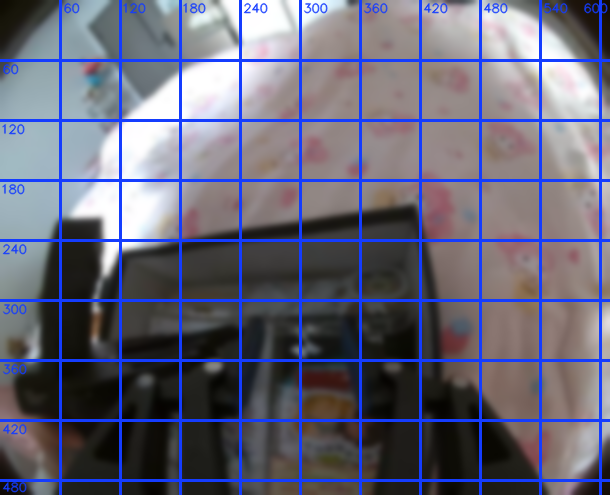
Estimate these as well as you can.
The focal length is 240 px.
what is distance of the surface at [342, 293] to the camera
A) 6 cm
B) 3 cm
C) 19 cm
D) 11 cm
C
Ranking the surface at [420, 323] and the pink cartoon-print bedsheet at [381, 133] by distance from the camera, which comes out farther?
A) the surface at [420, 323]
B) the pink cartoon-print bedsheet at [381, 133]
B
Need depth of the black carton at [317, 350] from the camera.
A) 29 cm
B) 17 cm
B
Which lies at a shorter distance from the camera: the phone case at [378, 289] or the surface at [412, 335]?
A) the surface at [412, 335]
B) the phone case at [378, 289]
A
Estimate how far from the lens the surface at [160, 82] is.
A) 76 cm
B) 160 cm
B
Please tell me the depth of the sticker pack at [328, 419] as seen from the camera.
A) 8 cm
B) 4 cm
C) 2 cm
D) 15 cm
D
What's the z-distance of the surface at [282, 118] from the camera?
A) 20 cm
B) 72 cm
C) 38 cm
C
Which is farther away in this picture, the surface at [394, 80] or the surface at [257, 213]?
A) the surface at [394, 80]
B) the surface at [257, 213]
A
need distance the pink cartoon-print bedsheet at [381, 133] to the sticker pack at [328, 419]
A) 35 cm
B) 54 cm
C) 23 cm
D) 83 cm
A
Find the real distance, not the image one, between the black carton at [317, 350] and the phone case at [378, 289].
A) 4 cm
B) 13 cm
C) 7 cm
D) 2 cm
C
